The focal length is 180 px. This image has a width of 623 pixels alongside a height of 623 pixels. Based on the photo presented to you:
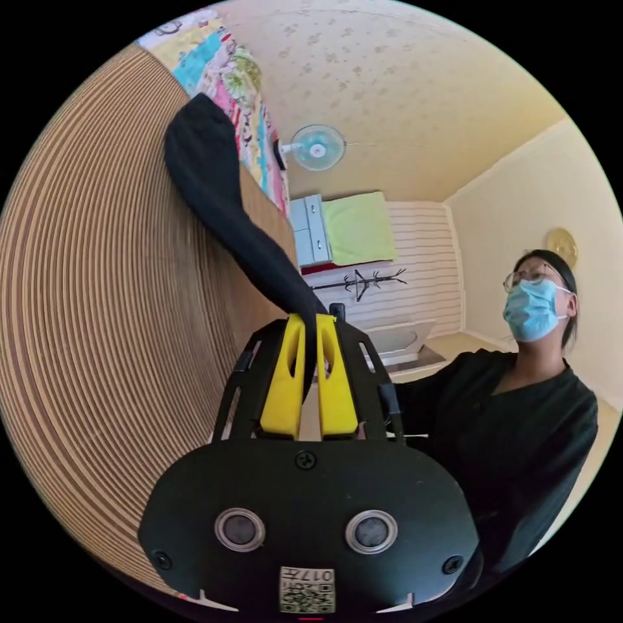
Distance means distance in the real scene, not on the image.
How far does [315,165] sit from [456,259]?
115.57 inches

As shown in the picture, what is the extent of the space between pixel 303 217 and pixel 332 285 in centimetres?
103.8

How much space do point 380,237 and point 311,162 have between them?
5.170 ft

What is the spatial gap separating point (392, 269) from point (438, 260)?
3.092 feet

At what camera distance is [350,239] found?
2.372m

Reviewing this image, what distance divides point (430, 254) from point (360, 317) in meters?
1.643

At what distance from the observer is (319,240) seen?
88.22 inches

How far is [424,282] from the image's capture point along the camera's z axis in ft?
8.742

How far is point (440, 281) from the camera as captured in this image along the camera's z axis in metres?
2.660

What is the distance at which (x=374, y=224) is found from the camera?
2.335 meters

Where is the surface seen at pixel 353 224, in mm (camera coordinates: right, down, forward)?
(534, -1322, 2342)

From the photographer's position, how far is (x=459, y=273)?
2.626 metres

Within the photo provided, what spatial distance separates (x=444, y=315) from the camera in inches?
107.60

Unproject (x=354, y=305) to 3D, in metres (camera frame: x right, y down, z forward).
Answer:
(0.587, -0.183, 2.735)

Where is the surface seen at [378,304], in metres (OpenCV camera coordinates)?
(0.969, -0.217, 2.721)

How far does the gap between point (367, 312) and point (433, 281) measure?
128.9 centimetres

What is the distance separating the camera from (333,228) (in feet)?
7.705

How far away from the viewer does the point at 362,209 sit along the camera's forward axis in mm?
2304
